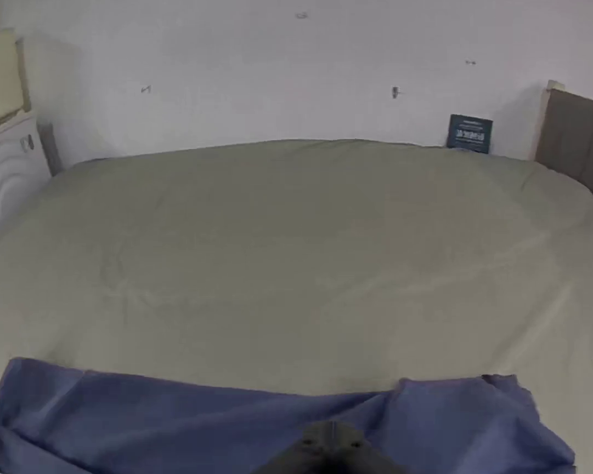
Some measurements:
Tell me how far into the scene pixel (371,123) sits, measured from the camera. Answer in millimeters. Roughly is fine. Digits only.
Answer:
1115
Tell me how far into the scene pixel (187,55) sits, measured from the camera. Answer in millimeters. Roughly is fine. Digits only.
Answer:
1063
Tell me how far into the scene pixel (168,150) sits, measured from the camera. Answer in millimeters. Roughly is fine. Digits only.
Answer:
1272
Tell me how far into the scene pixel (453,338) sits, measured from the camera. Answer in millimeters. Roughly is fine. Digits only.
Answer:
319
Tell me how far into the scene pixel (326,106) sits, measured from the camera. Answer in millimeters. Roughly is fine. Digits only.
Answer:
1110
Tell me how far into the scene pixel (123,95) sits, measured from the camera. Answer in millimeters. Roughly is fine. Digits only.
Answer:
1166
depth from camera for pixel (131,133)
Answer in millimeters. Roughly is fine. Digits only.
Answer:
1250
